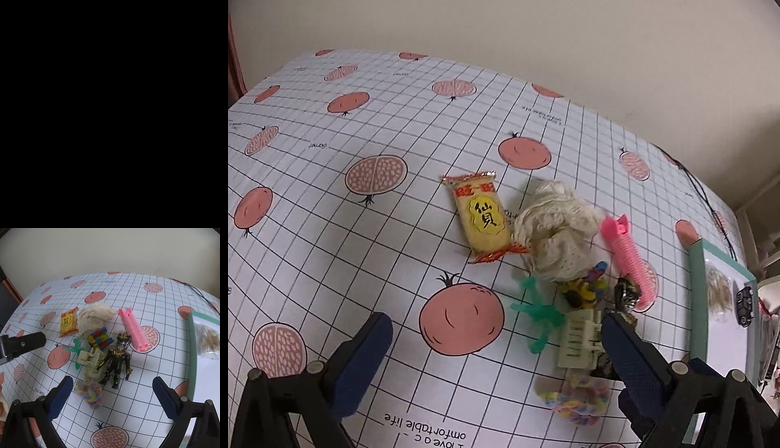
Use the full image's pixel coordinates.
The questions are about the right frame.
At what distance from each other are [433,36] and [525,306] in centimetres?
55.2

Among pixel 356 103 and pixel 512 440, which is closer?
pixel 512 440

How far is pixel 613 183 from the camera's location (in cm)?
31.2

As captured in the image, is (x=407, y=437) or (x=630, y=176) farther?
(x=630, y=176)

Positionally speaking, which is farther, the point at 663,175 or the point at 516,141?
the point at 663,175

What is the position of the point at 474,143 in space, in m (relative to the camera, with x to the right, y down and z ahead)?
(-0.035, -0.097, 0.286)

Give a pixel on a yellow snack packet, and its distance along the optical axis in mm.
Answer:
(483, 216), 206 mm

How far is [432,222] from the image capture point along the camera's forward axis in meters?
0.221

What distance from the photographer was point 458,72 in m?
0.378

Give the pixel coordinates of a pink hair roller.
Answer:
[630,257]

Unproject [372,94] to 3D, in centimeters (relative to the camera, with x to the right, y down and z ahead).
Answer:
(-19.9, -20.5, 30.5)

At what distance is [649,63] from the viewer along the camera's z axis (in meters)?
0.339

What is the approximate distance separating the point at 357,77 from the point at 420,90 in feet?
0.465

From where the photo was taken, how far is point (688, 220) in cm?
32.7

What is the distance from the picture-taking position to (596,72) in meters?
0.399

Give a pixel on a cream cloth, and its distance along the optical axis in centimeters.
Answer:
(557, 230), 21.1 centimeters

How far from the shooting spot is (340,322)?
0.155 m

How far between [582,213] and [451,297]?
0.424 feet

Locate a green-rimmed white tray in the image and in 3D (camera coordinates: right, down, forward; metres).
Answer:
[698, 290], at (0.255, 0.079, 0.240)

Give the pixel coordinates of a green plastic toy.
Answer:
[537, 314]

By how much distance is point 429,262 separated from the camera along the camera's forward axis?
0.660 ft

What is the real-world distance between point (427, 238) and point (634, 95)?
0.477 meters
